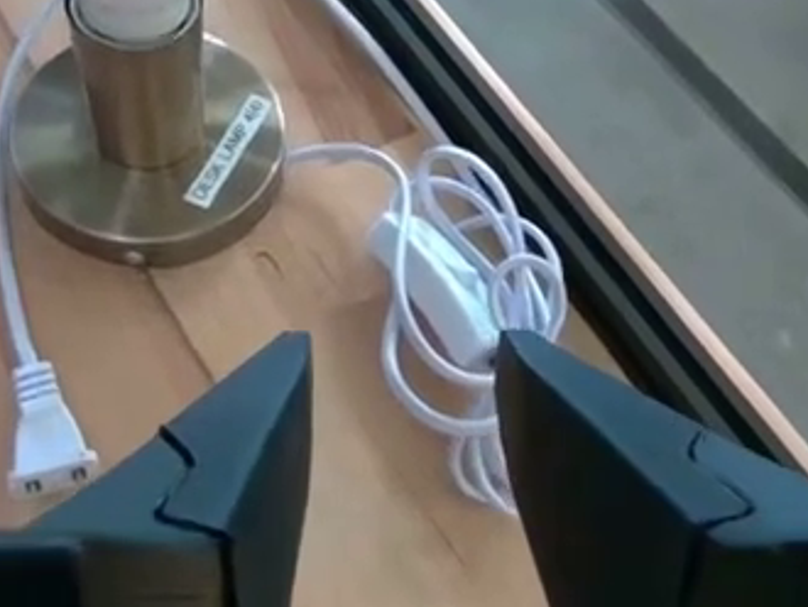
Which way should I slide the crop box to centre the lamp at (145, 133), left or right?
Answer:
left
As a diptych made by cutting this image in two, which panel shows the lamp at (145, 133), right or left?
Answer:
left
